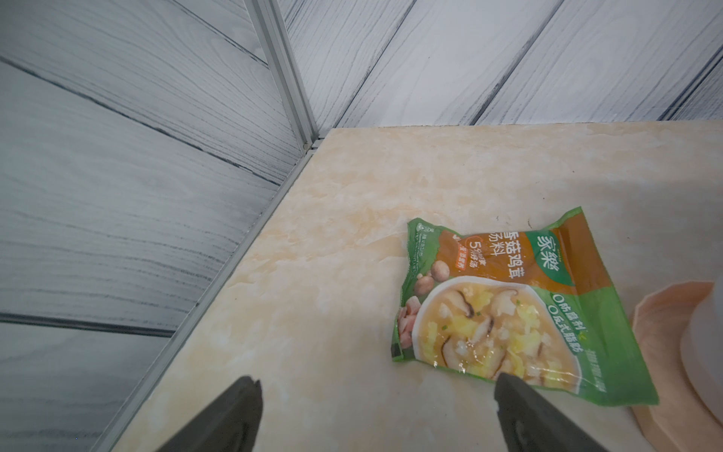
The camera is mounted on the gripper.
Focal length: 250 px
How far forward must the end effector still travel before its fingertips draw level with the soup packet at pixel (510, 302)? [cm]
Approximately 7.6 cm.
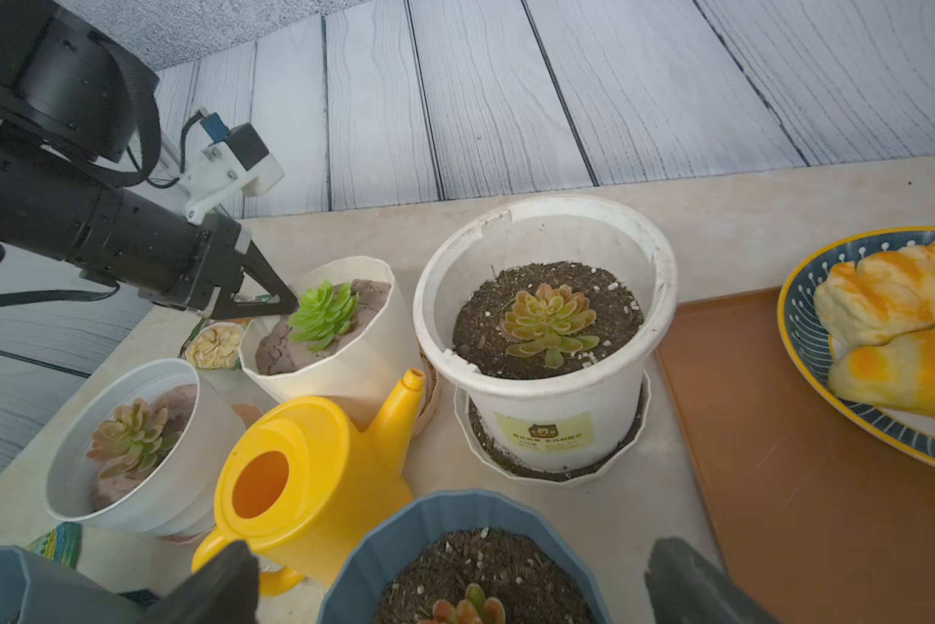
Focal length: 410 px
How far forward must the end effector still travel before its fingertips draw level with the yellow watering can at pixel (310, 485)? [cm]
Approximately 11.1 cm.
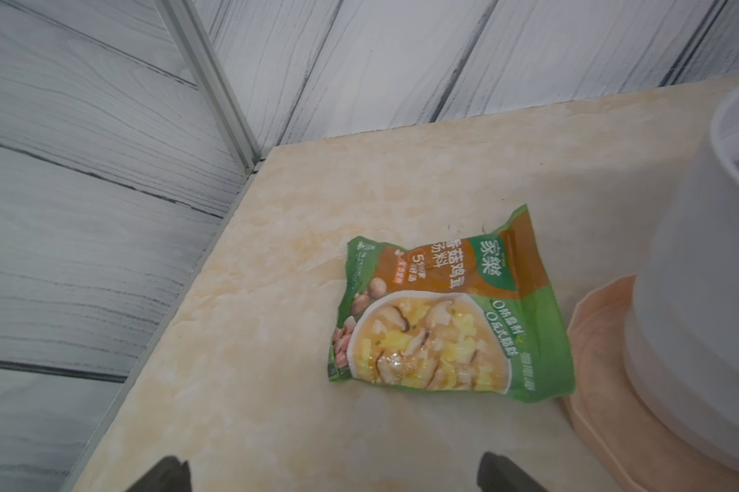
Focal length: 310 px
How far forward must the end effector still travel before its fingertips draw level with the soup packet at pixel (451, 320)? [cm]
Approximately 10.9 cm.
